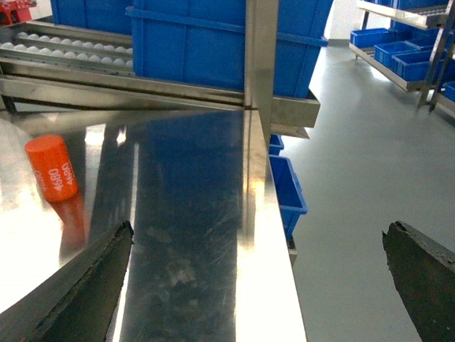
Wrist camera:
I need to line up with the orange capacitor @ x=46, y=150. How far sideways? (Unit: cm) Positive means right.

-25.0

